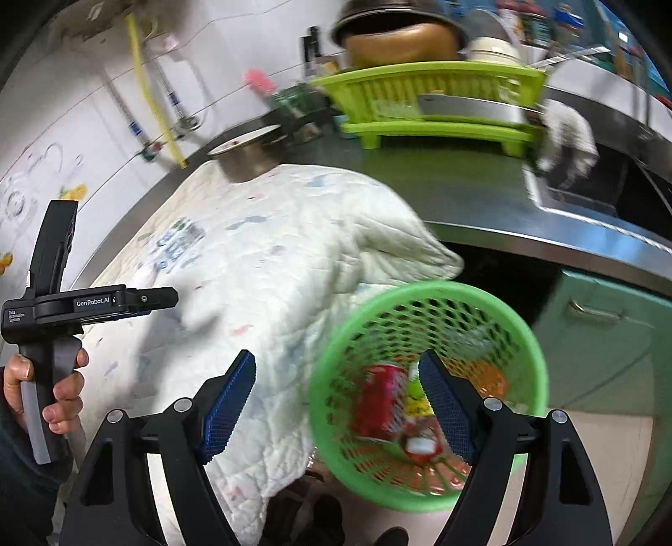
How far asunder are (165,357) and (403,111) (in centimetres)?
55.8

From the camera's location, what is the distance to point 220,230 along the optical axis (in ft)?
1.438

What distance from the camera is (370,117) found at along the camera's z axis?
0.431m

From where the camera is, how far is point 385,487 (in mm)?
200

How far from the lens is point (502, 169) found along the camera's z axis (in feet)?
1.094

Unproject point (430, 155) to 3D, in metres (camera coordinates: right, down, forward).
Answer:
(0.174, -0.238, 0.409)

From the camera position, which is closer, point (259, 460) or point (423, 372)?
point (423, 372)

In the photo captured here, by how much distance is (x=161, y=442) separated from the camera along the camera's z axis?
2.04 inches

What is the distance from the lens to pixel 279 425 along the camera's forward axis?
0.287 meters

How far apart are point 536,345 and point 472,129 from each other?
1.157 feet

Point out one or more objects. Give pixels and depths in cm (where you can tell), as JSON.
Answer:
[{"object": "green mesh basket", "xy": [524, 336]}, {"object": "red can", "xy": [379, 401], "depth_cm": 31.6}, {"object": "sink", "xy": [600, 189]}, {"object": "steel counter", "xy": [461, 177], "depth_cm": 34.6}, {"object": "lime-green dish rack", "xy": [434, 129], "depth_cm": 37.5}]

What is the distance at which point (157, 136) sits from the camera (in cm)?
48.9

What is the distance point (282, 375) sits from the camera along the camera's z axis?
28.8cm

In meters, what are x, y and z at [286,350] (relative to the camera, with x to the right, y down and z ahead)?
(-0.057, 0.074, 0.288)

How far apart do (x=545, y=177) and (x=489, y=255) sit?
0.186m

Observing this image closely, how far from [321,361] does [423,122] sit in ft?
1.407

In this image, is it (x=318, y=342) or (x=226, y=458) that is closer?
(x=226, y=458)

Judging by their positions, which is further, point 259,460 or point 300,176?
point 300,176
